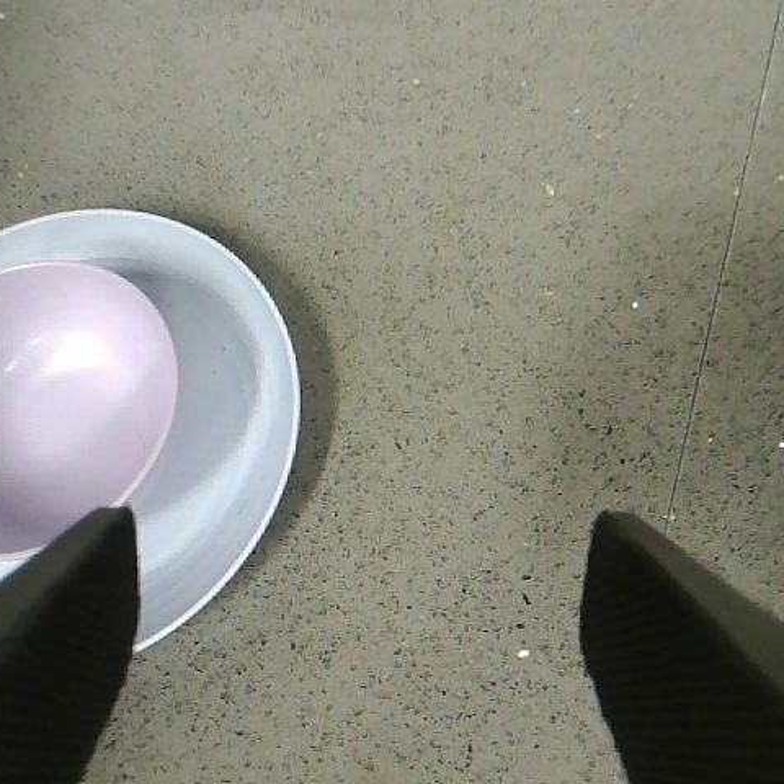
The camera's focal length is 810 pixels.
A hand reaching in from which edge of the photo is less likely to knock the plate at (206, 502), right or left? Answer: right
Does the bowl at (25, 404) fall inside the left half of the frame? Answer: yes
